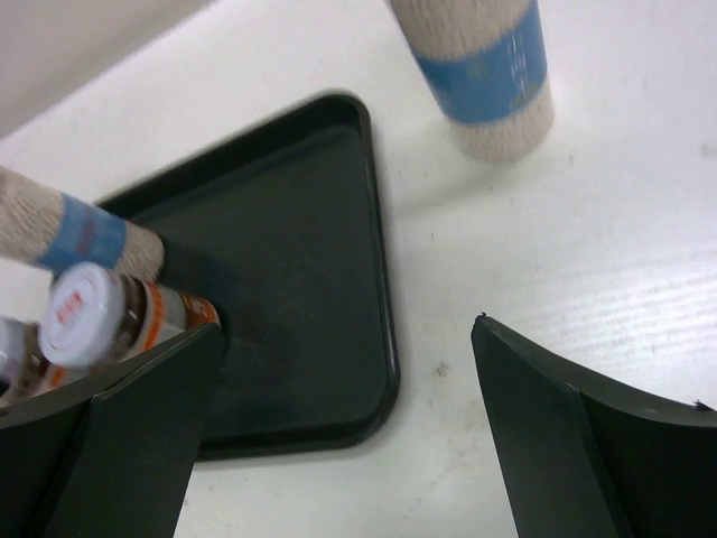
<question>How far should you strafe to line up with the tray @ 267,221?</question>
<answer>It's 65 millimetres left.</answer>
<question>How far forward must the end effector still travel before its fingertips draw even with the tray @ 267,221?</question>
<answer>166 millimetres along the approach axis.</answer>
